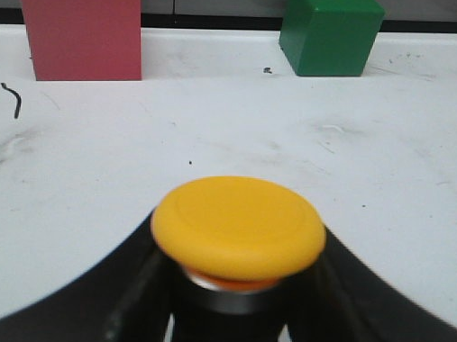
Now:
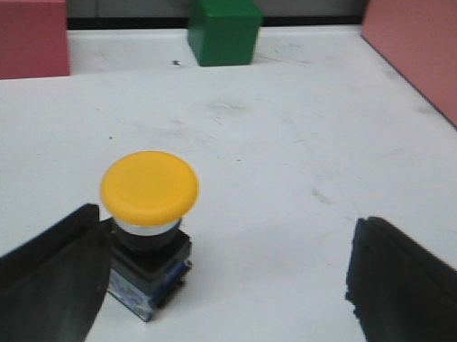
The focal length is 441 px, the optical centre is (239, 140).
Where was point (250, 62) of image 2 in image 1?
[360, 73]
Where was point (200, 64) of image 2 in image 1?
[298, 73]
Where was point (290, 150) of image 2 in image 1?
[433, 194]
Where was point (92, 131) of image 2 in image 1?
[166, 153]
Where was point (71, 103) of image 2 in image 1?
[141, 115]
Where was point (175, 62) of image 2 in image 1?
[266, 70]
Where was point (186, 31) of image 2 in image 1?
[278, 34]
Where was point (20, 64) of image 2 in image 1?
[82, 62]
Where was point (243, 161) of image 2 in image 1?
[370, 207]
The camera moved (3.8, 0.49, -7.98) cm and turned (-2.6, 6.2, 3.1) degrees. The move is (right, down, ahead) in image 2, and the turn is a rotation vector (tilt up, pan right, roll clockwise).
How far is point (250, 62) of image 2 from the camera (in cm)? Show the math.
Same point in image 1: (360, 73)
Lens distortion: small
Without the rotation = (360, 73) rotated by (2.6, -6.2, -3.1) degrees = (307, 49)
Disparity in x = 307 − 250 = 57 px
Pixels from centre = 307 − 239 = 68 px
Depth = (focal length × move right − pixels from centre × move ahead) / disparity = (441 × 3.8 − 68 × (-7.98)) / 57 = (1675.8 − (-542.64)) / 57 = 2218.44 / 57 = 38.9 cm
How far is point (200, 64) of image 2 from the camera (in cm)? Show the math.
Same point in image 1: (298, 73)
Lens distortion: small
Without the rotation = (298, 73) rotated by (2.6, -6.2, -3.1) degrees = (246, 51)
Disparity in x = 246 − 200 = 46 px
Pixels from centre = 246 − 239 = 7 px
Depth = (focal length × move right − pixels from centre × move ahead) / disparity = (441 × 3.8 − 7 × (-7.98)) / 46 = (1675.8 − (-55.86)) / 46 = 1731.66 / 46 = 37.6 cm
